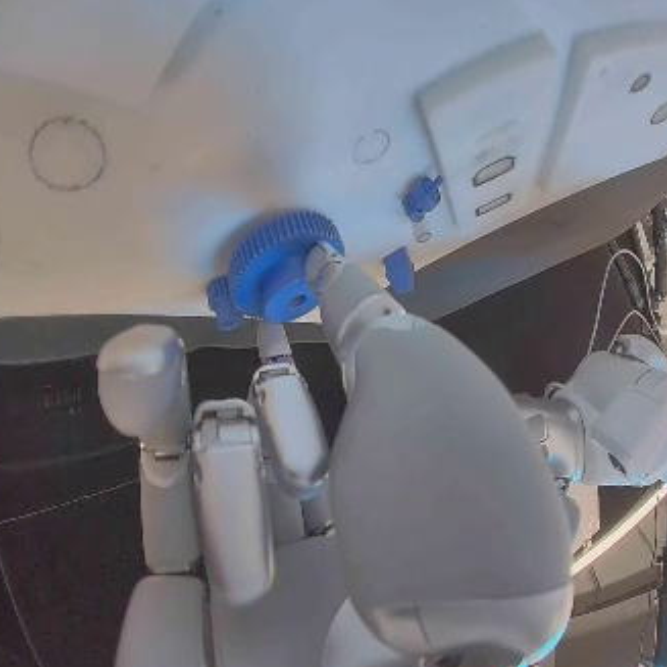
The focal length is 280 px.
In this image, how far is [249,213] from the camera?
4.42 inches

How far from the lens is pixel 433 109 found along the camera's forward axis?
8.1 cm

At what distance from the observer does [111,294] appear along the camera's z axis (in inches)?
4.46

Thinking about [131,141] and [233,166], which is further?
[233,166]

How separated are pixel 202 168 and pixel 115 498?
683 mm

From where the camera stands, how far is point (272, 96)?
2.71 inches

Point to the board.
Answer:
(117, 45)

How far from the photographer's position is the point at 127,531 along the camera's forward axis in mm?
455

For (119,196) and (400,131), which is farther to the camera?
(400,131)

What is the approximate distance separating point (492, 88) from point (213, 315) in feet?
0.634

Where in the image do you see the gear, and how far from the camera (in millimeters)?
[280, 268], 130 millimeters

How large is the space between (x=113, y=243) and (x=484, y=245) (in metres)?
0.288

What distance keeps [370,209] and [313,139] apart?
0.058m

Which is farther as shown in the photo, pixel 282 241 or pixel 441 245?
pixel 441 245

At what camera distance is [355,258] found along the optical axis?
0.627 ft

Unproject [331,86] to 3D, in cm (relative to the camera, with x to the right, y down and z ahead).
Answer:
(-0.1, -6.0, 7.1)

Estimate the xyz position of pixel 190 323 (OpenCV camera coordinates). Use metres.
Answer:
(-0.104, -0.008, 0.187)

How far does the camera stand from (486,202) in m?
0.147

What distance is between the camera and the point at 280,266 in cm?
13.0
